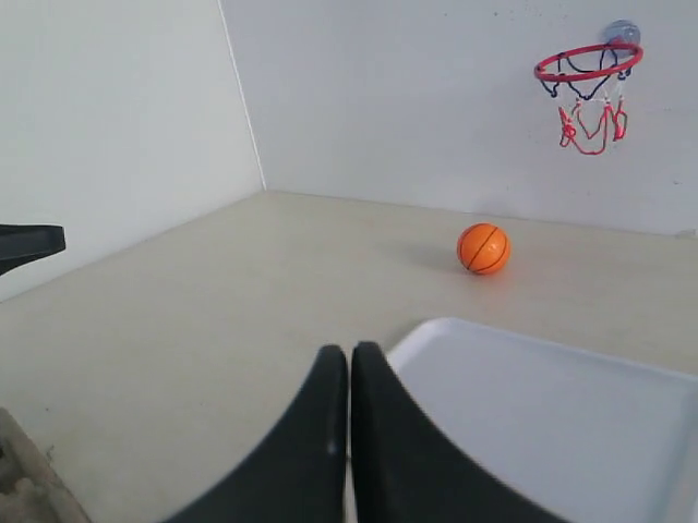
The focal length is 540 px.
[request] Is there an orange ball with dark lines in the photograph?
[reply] Yes, an orange ball with dark lines is present.
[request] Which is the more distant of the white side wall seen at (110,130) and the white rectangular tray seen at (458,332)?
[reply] The white side wall is the farther one.
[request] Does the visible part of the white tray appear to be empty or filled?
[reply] The visible part of the white tray appears to be empty.
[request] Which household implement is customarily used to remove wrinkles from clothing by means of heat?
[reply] A clothes iron
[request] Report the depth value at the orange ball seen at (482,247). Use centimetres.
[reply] Approximately 59.4 cm.
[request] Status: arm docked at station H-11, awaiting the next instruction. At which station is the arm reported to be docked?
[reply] Station H-11
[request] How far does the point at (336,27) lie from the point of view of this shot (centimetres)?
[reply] It's about 89.4 cm away.
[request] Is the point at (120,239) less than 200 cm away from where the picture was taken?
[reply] Yes.
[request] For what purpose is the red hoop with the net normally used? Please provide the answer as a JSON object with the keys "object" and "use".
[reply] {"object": "hoop", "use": "throwing a ball through it as a game"}
